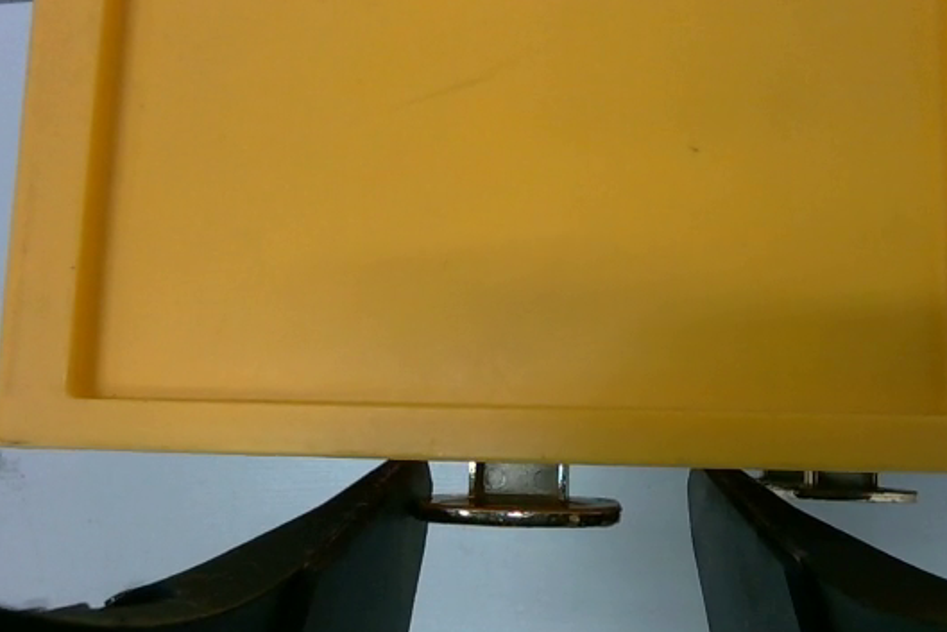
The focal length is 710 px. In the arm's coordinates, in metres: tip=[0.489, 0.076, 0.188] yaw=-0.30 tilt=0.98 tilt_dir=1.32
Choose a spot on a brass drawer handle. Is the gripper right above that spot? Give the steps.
Brass drawer handle: pixel (523, 503)
Spot straight below the gripper: (556, 466)
Gap right in the image ≈ -0.004 m
Gap up in the image ≈ -0.007 m
Image right, in the arm's axes = (cos(yaw), sin(yaw)) = (cos(-0.30), sin(-0.30)) = (0.955, -0.296)
Image up, in the arm's axes = (-sin(yaw), cos(yaw)) = (0.296, 0.955)
Move = gap right × image right + gap up × image up = -0.004 × (0.955, -0.296) + (-0.007) × (0.296, 0.955) = (-0.006, -0.006) m
Goal = tip + move = (0.489, 0.076) + (-0.006, -0.006) = (0.483, 0.070) m
Length of the move = √((-0.006)² + (-0.006)²) = 0.008 m
Lined up (within 0.02 m)? 0.008 < 0.02, so yes
